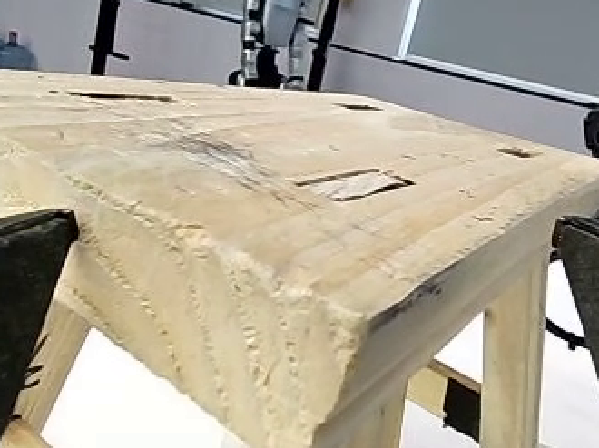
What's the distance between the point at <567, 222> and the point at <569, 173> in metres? 0.117
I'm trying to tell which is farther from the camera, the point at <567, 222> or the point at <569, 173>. point at <569, 173>
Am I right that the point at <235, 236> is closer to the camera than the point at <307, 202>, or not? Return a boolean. True
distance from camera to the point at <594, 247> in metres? 0.084
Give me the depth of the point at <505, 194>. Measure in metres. 0.152
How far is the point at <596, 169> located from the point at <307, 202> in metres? 0.147
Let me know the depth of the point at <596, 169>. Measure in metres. 0.202
